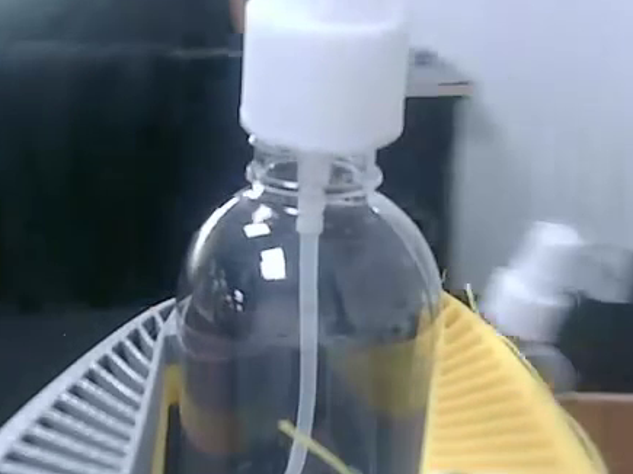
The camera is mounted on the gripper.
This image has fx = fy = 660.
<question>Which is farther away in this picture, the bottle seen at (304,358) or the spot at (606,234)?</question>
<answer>The spot at (606,234)</answer>
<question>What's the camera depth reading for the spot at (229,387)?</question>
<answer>10.1 cm</answer>
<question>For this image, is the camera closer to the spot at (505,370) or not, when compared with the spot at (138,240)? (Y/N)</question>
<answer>Y</answer>
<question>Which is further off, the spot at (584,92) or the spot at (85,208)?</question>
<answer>The spot at (584,92)</answer>
